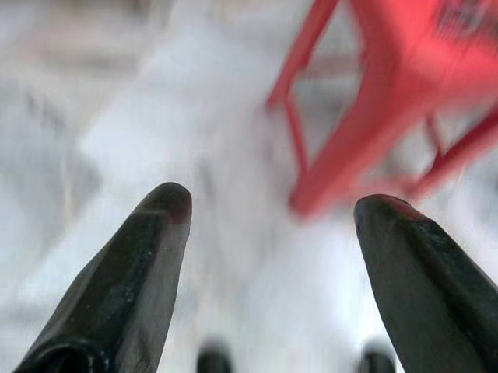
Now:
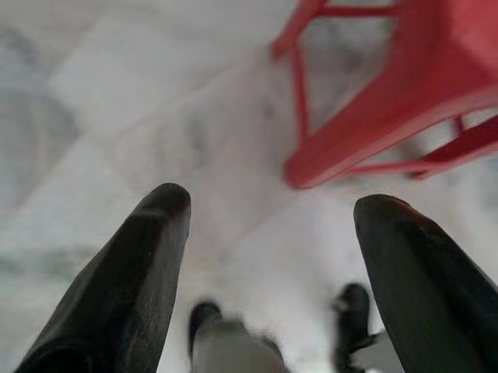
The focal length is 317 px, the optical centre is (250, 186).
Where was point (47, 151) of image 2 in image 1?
[71, 204]
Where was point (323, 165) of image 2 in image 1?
[319, 186]
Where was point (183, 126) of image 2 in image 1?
[191, 172]
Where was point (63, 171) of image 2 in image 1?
[85, 221]
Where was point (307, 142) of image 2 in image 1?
[303, 169]
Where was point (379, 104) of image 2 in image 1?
[353, 115]
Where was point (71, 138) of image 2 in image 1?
[93, 192]
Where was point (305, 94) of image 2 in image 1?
[296, 131]
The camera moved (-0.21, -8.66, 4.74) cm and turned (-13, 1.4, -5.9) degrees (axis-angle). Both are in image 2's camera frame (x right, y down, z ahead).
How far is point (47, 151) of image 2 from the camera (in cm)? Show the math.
Match in image 1: (71, 204)
Lens distortion: small
Without the rotation = (71, 204) rotated by (13, -1.4, 5.9) degrees = (60, 112)
Disparity in y = 112 − 151 = -39 px
Pixels from centre = 112 − 186 = -74 px
Depth = (focal length × move down − pixels from centre × move ahead) / disparity = (317 × (-8.66) − (-74) × 4.74) / (-39) = (-2745.22 − (-350.76)) / (-39) = -2394.46 / (-39) = 61.4 cm
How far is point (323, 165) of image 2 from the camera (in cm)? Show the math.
Match in image 1: (319, 186)
Lens distortion: small
Without the rotation = (319, 186) rotated by (13, -1.4, 5.9) degrees = (316, 120)
Disparity in y = 120 − 165 = -45 px
Pixels from centre = 120 − 186 = -66 px
Depth = (focal length × move down − pixels from centre × move ahead) / disparity = (317 × (-8.66) − (-66) × 4.74) / (-45) = (-2745.22 − (-312.84)) / (-45) = -2432.38 / (-45) = 54.1 cm
